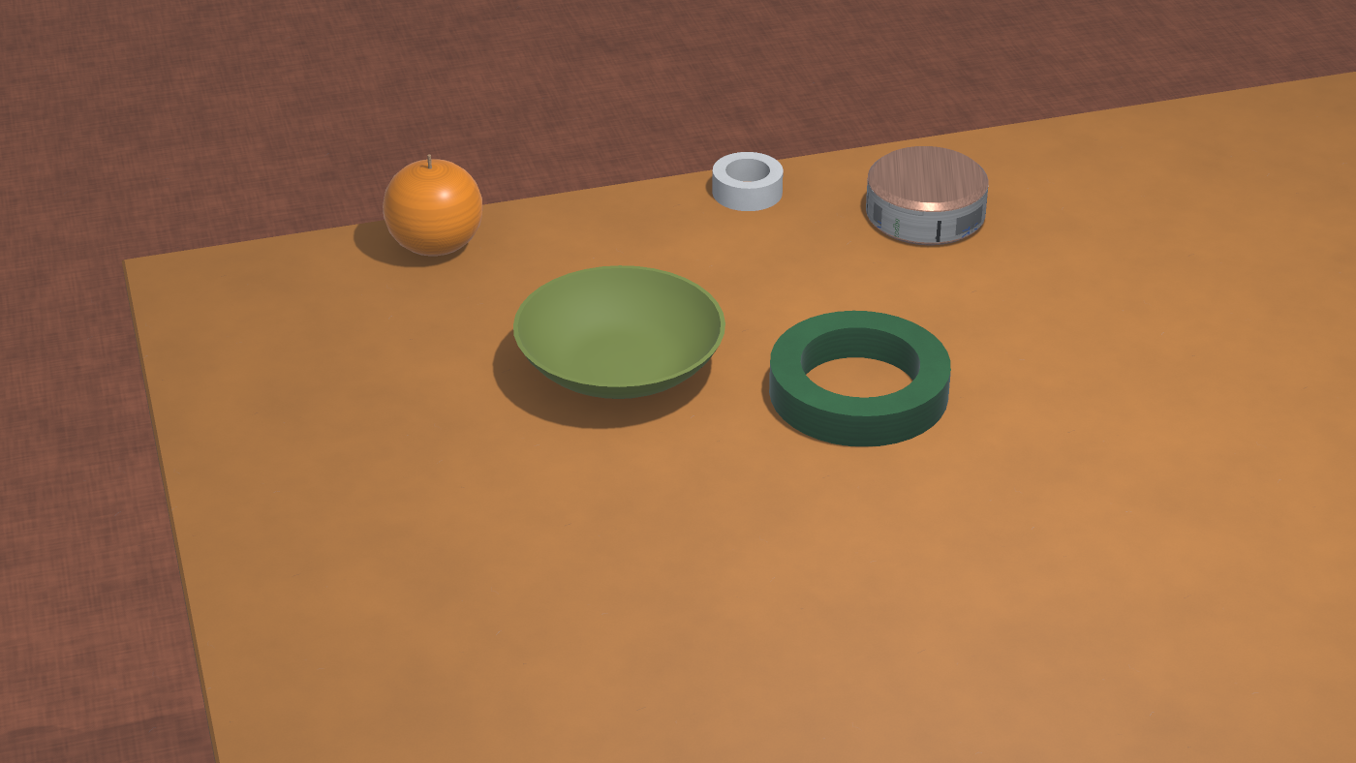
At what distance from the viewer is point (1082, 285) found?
1.62 metres

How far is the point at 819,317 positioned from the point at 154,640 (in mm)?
1218

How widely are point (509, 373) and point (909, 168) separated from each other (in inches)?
13.33

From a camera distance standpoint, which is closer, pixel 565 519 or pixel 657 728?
pixel 657 728

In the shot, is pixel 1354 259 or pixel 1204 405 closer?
pixel 1204 405

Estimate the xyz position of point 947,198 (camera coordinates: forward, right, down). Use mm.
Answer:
(1648, 187, -127)

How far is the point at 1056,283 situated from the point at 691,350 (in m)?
0.27

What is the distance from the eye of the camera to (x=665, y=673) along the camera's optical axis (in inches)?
51.72

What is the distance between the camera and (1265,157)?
1.76 metres

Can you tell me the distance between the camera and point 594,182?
129.14 inches

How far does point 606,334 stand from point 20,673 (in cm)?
117.1

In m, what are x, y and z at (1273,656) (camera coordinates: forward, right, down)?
(1.324, 0.332, 0.154)

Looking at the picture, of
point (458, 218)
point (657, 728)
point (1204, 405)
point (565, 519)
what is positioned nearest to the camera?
point (657, 728)

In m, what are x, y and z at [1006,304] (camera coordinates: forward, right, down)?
(1.604, 0.222, -0.052)

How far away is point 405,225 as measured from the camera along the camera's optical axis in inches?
63.68

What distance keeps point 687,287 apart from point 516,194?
1715 millimetres

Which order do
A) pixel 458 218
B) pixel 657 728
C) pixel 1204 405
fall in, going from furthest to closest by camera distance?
pixel 458 218, pixel 1204 405, pixel 657 728

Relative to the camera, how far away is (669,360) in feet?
5.07

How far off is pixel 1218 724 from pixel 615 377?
45.6cm

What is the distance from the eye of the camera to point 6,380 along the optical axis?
9.543 ft

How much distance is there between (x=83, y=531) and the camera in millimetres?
2677

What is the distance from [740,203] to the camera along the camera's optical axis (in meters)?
1.70
